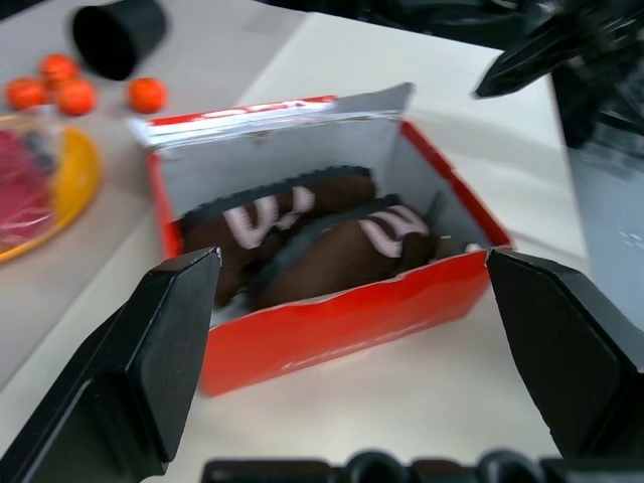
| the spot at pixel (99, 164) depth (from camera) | 35.9 centimetres |
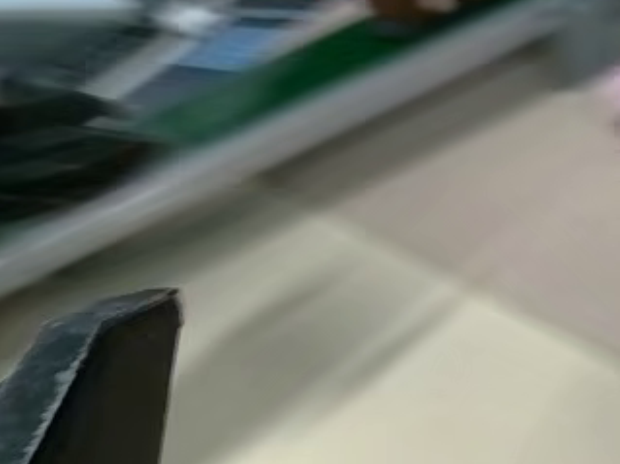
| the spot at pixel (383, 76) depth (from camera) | 42.1 centimetres |
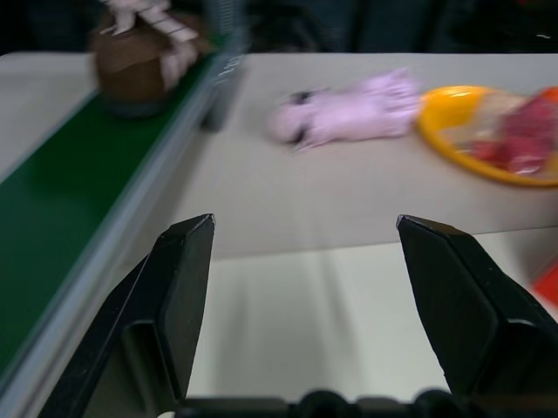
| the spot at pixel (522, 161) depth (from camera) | 33.4 centimetres |
